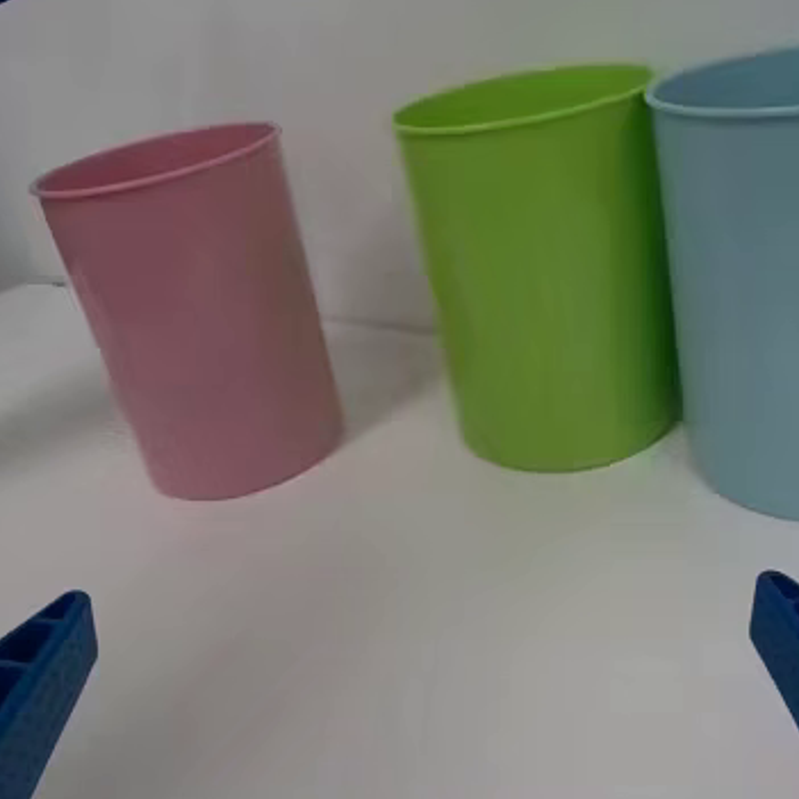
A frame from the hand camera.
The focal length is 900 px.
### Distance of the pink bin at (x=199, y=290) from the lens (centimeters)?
Close to 52.8 cm.

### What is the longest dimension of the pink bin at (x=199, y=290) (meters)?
Maybe 0.261 m.

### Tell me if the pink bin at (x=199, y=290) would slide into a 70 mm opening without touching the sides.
no

